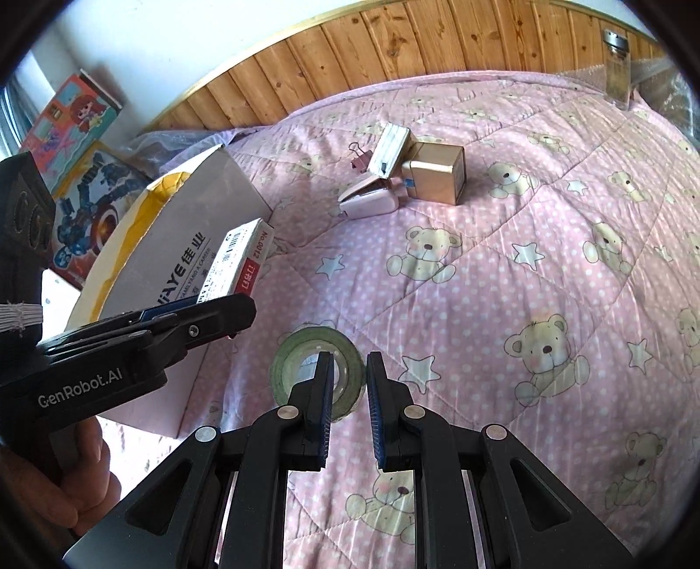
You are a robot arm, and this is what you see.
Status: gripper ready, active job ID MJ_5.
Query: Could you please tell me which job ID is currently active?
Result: The active job ID is MJ_5.
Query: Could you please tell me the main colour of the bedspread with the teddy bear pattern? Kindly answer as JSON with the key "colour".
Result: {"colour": "pink"}
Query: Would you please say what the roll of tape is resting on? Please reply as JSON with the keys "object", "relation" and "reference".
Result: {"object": "roll of tape", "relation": "on", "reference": "bedspread"}
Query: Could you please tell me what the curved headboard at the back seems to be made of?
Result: The headboard seems to be made of wood.
Query: Distance of the green tape roll near x=298, y=350 relative to the carton near x=183, y=227?
Result: 18.5 cm
Query: Give the depth of the carton near x=183, y=227 relative to the camera.
Result: 22.0 cm
